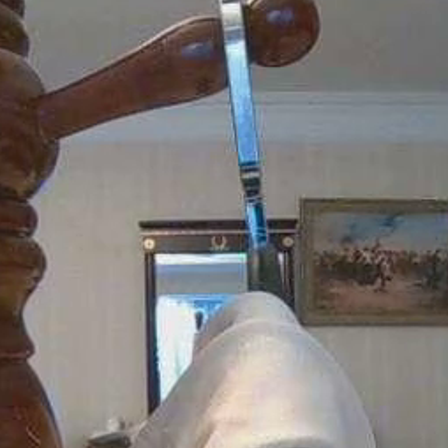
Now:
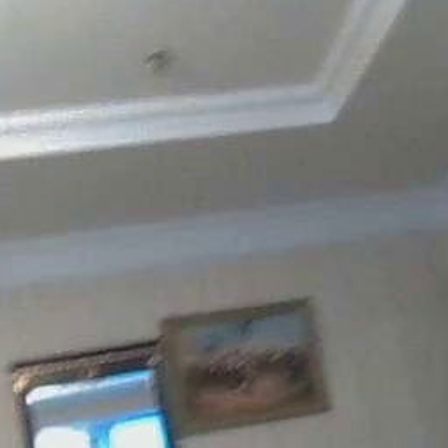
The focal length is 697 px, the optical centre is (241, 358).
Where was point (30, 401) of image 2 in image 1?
[156, 265]
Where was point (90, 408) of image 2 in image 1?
[215, 281]
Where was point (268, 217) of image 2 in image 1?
[437, 103]
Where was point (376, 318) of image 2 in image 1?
out of view
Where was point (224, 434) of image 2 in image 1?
[348, 332]
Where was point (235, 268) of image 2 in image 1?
[390, 156]
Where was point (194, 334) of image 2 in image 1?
[334, 221]
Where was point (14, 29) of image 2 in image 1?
out of view
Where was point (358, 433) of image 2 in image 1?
out of view
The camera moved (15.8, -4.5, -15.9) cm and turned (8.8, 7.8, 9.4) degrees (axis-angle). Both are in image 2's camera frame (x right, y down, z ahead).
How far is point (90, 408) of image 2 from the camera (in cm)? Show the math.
Match in image 1: (215, 281)
Lens distortion: small
Without the rotation = (215, 281) rotated by (-8.8, -7.8, -9.4) degrees = (116, 401)
Shift in x = 116 - 90 = 26 px
Pixels from centre = 116 - 241 = -125 px
Depth = (focal length * move right - pixels from centre * move ahead) / shift = (697 * 15.8 - (-125) * (-15.9)) / 26 = (11012.6 - 1987.5) / 26 = 9025.1 / 26 = 347.1 cm
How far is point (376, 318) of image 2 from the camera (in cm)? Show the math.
Match in image 1: out of view, so can't triangulate
Estimated depth ≈ 380.5 cm
